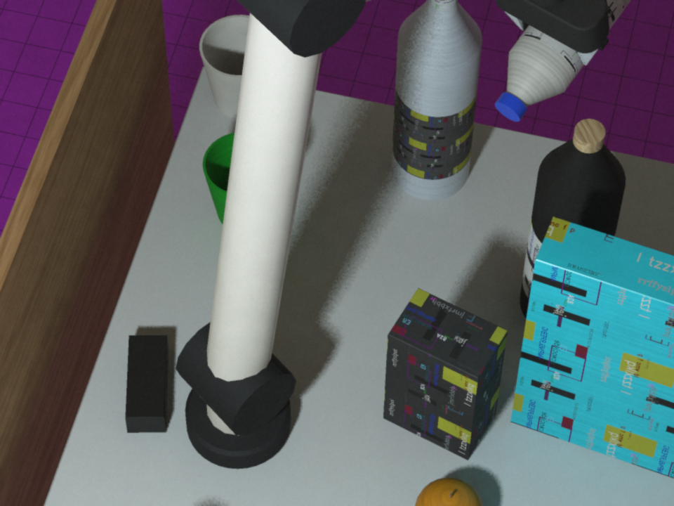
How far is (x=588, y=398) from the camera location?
2.23m

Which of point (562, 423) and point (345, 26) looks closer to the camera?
point (345, 26)

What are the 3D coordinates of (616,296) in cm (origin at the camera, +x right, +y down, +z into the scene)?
(26.1, 4.0, 206.1)

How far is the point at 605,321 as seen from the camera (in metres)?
2.10

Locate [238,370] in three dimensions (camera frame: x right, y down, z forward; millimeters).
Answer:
(-97, 115, 2173)

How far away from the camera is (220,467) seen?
2.29 metres

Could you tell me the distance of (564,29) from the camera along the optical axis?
212.1 cm

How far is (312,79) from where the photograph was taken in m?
1.87

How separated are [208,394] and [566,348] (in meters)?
0.36

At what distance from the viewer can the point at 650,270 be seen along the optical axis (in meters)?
2.06

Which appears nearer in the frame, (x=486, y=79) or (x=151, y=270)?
(x=151, y=270)

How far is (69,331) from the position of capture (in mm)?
2419

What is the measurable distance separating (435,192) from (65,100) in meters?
0.45

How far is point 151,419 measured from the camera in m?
2.29

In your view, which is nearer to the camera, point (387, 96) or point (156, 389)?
point (156, 389)

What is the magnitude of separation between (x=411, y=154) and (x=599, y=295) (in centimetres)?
41.2

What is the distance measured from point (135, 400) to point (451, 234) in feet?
1.34
